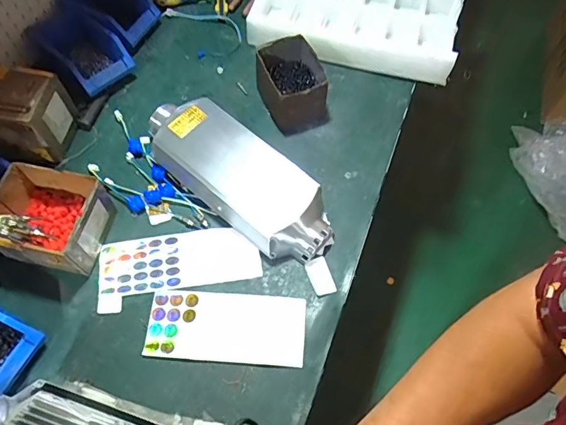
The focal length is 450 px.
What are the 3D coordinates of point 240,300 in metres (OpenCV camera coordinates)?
(-0.069, 0.143, 0.729)

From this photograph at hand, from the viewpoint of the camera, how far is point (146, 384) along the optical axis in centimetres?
66.2

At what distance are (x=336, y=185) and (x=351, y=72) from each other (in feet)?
0.883

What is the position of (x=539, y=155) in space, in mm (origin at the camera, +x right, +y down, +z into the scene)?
(931, -207, 1634)

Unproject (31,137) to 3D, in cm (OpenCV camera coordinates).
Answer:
(-42.8, -12.7, 76.3)

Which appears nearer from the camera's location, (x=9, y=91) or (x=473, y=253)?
(x=9, y=91)

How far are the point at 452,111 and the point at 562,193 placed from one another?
528mm

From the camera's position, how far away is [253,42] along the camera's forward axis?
950 millimetres

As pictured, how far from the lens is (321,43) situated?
914mm

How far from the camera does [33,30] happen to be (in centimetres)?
87.6

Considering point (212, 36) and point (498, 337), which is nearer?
point (498, 337)

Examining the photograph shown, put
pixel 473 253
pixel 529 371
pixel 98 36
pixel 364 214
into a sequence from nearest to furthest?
pixel 529 371, pixel 364 214, pixel 98 36, pixel 473 253

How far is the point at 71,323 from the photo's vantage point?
2.331 ft

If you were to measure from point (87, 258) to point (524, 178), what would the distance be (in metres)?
1.558

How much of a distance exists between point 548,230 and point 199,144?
1451mm

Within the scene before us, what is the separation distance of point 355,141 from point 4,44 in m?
0.675

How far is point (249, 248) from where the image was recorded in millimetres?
769

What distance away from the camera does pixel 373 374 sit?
1.701 m

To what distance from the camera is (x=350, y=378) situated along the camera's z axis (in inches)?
66.51

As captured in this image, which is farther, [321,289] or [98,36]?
[98,36]

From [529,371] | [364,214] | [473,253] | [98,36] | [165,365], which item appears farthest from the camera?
[473,253]

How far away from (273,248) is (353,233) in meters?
0.157

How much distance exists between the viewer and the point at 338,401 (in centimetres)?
165.7
